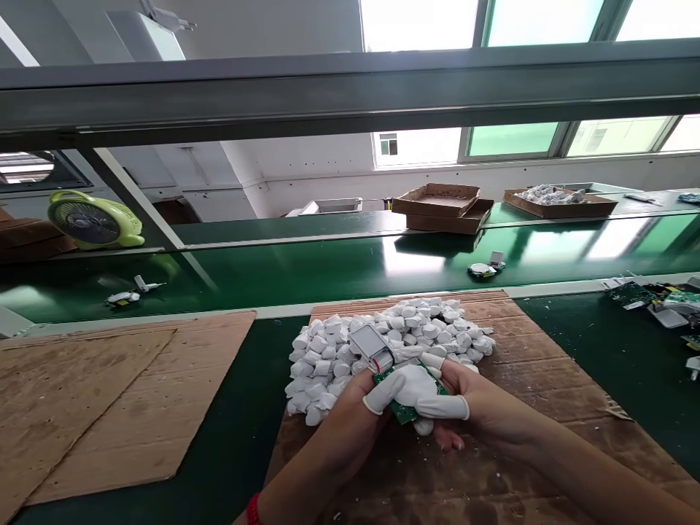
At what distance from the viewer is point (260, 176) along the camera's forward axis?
2.052 m

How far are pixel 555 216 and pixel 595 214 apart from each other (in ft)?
0.452

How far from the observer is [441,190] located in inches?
40.49

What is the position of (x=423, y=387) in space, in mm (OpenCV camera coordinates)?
(65, 145, 194)

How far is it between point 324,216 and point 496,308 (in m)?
0.921

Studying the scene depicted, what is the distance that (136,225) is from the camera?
951 millimetres

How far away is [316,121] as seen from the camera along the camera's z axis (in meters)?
0.489

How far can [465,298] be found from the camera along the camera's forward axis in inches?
16.38

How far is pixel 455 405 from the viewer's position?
16.7cm

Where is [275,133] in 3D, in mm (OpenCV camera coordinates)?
(-161, -378, 529)

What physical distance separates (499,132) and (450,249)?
6.481 feet

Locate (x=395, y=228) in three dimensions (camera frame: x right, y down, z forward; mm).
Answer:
(203, -197, 973)

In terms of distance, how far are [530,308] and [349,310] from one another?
33.6 centimetres

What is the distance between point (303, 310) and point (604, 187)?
2.014 metres

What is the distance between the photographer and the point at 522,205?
2.967 feet

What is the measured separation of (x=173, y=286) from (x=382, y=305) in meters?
1.080

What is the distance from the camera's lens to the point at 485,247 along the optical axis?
8.451ft

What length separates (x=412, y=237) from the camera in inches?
32.37
